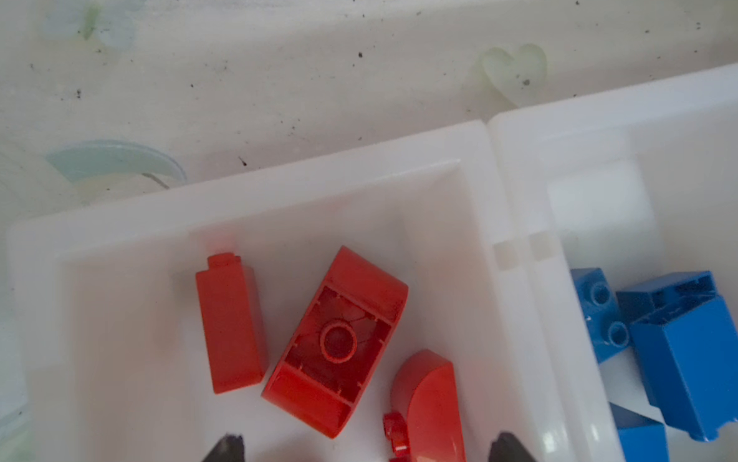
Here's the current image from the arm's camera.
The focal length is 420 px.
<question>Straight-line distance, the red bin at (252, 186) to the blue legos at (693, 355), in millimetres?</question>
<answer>About 163 mm.</answer>
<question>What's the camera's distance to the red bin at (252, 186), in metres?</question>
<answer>Somewhere near 0.107 m.</answer>
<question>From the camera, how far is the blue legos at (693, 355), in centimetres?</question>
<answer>15.2 cm.</answer>
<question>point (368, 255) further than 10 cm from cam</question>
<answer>yes</answer>
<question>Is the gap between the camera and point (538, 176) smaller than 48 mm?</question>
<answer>no</answer>
